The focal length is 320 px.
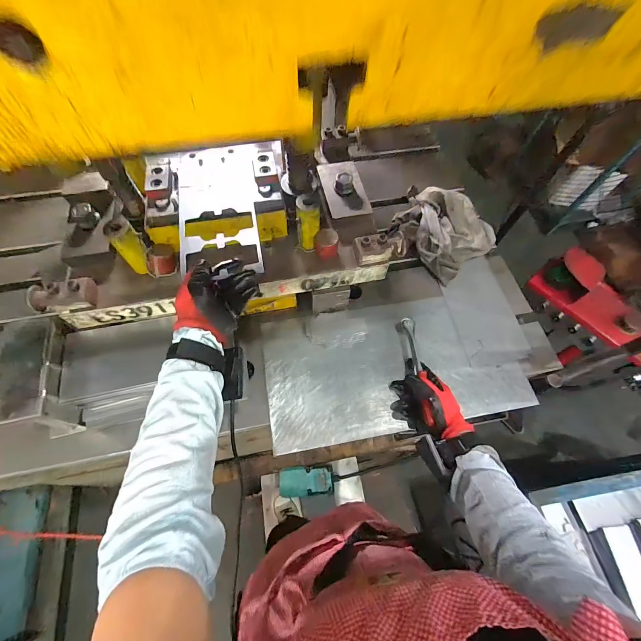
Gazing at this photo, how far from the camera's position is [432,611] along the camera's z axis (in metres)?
0.216

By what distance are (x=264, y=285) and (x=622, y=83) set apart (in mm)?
486

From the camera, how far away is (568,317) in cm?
103.8

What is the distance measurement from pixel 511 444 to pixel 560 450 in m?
0.203

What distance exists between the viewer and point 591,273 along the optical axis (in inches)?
37.13

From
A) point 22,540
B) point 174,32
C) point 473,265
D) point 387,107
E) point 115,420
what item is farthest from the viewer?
point 22,540

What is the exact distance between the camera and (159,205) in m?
0.527

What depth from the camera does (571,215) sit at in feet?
7.094

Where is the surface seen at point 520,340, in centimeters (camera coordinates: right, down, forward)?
(42.4, 4.2, 67.7)

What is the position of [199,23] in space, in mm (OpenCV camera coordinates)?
(-58, -142, 153)

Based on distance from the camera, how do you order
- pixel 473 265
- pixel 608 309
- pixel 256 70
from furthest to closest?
1. pixel 608 309
2. pixel 473 265
3. pixel 256 70

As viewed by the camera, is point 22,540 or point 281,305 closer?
point 281,305

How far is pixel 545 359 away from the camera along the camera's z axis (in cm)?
65.8

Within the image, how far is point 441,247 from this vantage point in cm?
72.2

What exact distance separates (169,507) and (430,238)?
0.697 meters

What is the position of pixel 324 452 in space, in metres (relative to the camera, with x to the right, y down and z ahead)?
(0.017, 0.511, 1.236)

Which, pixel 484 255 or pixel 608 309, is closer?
pixel 484 255

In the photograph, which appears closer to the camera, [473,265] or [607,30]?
[607,30]

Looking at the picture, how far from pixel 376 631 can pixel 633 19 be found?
0.410 metres

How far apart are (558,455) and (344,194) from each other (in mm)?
1695

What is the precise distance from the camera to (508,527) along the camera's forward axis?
37.5 centimetres

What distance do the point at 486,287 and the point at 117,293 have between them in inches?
29.58

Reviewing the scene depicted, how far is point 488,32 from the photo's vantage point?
0.590ft
